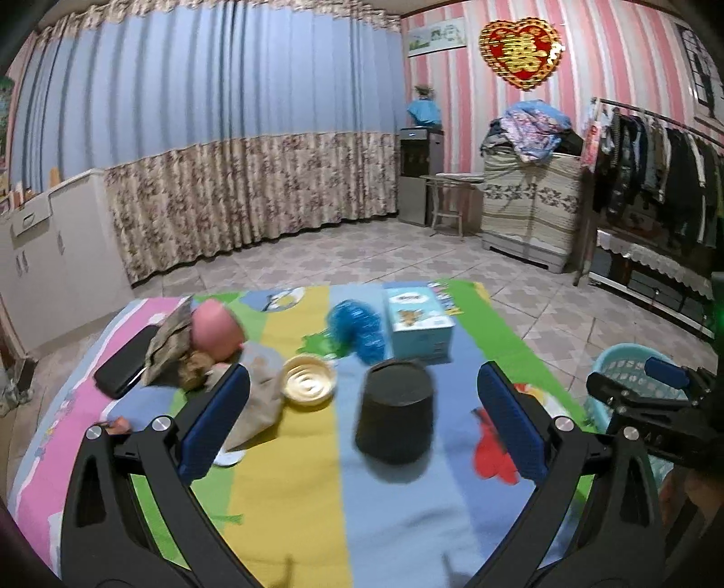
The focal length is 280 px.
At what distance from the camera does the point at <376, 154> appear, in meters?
2.69

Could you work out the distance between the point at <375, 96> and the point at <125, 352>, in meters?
3.02

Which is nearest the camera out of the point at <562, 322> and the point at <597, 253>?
point at <562, 322>

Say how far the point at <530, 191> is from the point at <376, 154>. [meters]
1.64

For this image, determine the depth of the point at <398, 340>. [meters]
0.32

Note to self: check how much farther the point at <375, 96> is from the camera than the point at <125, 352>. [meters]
2.12

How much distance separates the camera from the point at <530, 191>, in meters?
1.65

